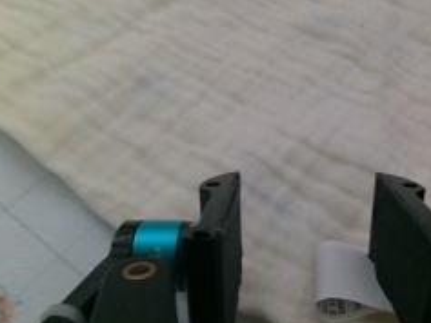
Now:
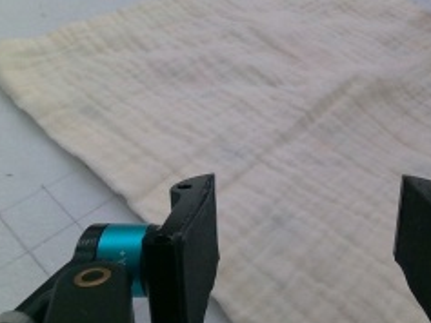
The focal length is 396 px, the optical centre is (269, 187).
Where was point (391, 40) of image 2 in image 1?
out of view
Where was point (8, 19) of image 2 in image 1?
out of view
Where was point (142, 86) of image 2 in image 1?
out of view
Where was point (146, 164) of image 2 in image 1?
out of view
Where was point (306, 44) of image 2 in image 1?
out of view
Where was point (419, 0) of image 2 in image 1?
out of view
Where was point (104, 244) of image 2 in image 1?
on the gripper
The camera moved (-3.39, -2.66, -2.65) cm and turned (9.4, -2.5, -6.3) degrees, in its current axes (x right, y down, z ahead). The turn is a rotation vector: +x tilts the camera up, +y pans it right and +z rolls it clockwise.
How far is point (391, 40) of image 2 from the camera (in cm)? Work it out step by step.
Match in image 1: out of view, so can't triangulate
Estimated depth: about 29.6 cm
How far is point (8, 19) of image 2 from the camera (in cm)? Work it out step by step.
Match in image 1: out of view, so can't triangulate
Estimated depth: about 24.7 cm
